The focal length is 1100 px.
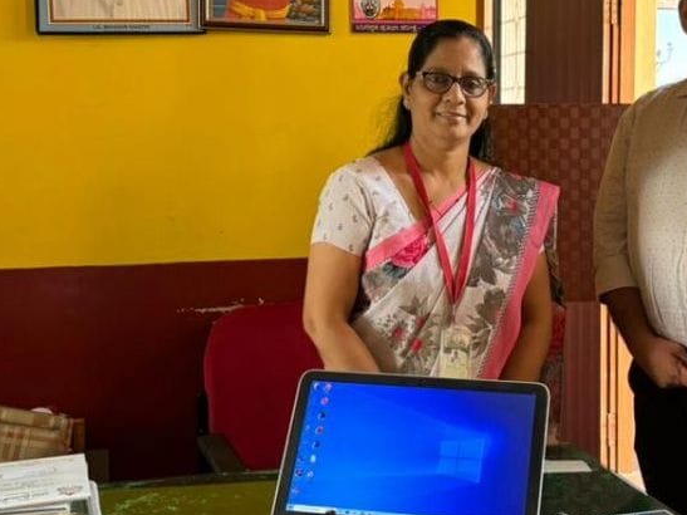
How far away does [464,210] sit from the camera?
1848mm

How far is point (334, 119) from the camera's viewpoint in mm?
2687

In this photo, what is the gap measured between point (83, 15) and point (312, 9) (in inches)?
20.5

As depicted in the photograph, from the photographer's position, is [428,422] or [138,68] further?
[138,68]

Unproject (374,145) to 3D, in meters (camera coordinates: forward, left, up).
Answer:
(2.69, -0.08, 0.27)

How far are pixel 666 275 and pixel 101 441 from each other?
4.64ft

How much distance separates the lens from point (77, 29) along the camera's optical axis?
8.35 ft

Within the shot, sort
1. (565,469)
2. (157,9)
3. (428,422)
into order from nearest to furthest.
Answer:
(428,422), (565,469), (157,9)

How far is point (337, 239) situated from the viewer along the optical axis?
1832mm

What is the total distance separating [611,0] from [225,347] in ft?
7.45

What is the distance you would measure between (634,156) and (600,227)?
0.15m

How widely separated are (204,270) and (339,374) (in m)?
1.27

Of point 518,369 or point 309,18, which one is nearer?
point 518,369

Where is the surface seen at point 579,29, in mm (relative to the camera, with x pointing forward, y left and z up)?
(4213, -917, 886)

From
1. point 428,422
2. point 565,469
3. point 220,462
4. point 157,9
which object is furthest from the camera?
point 157,9

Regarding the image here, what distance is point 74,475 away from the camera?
152 centimetres

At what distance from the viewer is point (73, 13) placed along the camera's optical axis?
2543 millimetres

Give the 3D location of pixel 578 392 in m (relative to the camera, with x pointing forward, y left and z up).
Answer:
(3.54, -0.77, -0.44)

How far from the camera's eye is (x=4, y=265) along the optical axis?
2593 millimetres

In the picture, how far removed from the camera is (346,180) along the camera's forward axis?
6.11 feet

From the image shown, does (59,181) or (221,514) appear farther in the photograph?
(59,181)

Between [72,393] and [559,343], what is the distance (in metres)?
1.15

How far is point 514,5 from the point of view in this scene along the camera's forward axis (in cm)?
557
